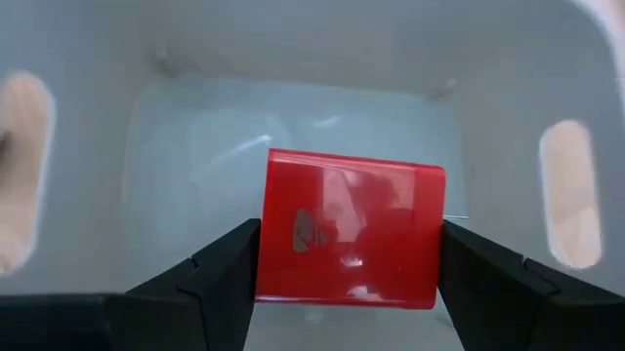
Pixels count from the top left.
<question>the red block how wide
Answer in m. Reply in plain English.</question>
<answer>A grasp on the red block requires a jaw opening of about 0.052 m.</answer>
<question>So how far away from us is the red block in this picture? Answer in m. Reply in plain English.</question>
<answer>The red block sits 0.085 m from the camera.</answer>
